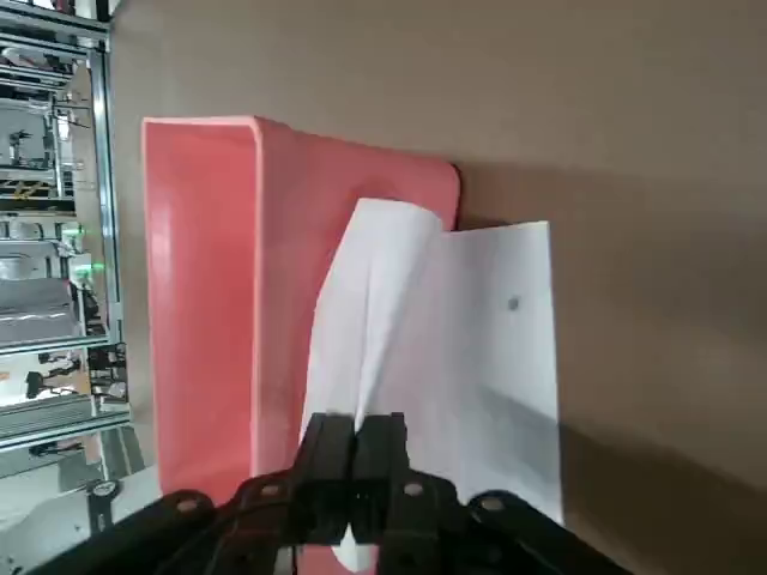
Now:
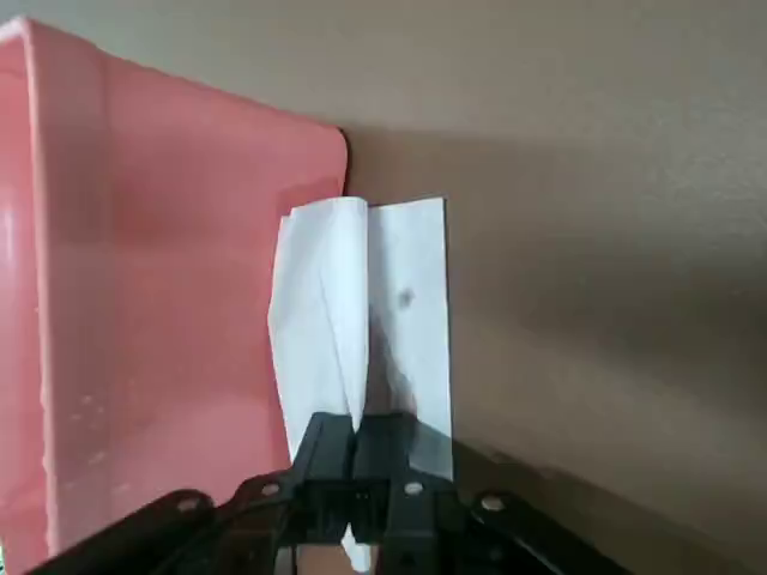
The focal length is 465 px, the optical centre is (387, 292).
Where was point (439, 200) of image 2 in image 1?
[544, 223]
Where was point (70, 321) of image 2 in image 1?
[270, 325]
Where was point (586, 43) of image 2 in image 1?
[673, 95]
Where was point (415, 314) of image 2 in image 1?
[522, 317]
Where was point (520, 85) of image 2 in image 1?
[615, 129]
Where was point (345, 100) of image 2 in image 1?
[457, 138]
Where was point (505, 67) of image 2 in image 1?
[601, 114]
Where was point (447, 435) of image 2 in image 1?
[555, 421]
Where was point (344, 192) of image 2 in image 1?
[458, 214]
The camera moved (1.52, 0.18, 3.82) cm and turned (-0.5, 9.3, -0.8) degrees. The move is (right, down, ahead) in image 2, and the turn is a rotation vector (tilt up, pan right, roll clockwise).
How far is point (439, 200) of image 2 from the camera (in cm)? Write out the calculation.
In image 1: (544, 223)
Lens distortion: small
Without the rotation = (544, 223) rotated by (0.5, -9.3, 0.8) degrees = (465, 223)
Shift in x = 465 - 439 = 26 px
Pixels from centre = 465 - 387 = 78 px
Depth = (focal length × move right - pixels from centre × move ahead) / shift = (465 × 1.52 - 78 × 3.82) / 26 = (706.8 - 297.96) / 26 = 408.84 / 26 = 15.7 cm
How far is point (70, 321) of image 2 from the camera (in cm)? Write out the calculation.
In image 1: (270, 325)
Lens distortion: small
Without the rotation = (270, 325) rotated by (0.5, -9.3, 0.8) degrees = (185, 320)
Shift in x = 185 - 70 = 115 px
Pixels from centre = 185 - 387 = -202 px
Depth = (focal length × move right - pixels from centre × move ahead) / shift = (465 × 1.52 - (-202) × 3.82) / 115 = (706.8 - (-771.64)) / 115 = 1478.44 / 115 = 12.9 cm
